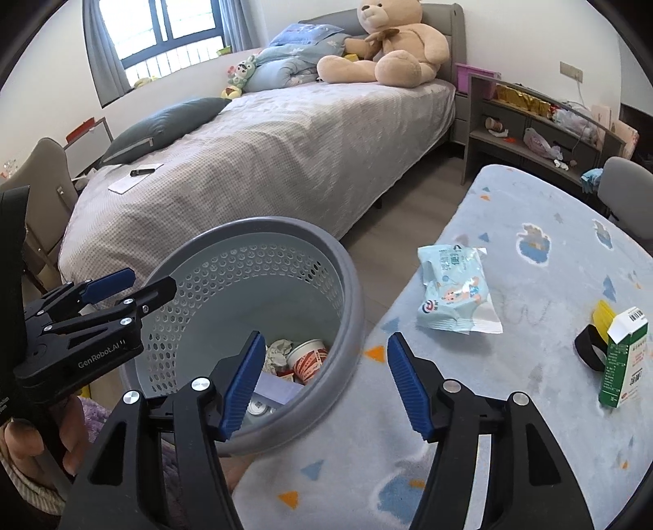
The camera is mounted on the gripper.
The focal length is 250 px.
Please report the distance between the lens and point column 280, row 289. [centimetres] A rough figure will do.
Roughly 36 cm.
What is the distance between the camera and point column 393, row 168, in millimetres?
Close to 890 mm.
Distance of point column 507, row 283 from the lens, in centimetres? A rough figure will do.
Depth: 21 cm.
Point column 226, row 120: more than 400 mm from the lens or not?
yes
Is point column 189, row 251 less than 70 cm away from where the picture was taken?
yes
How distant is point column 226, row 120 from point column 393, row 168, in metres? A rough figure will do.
Around 0.63 m, point to point.
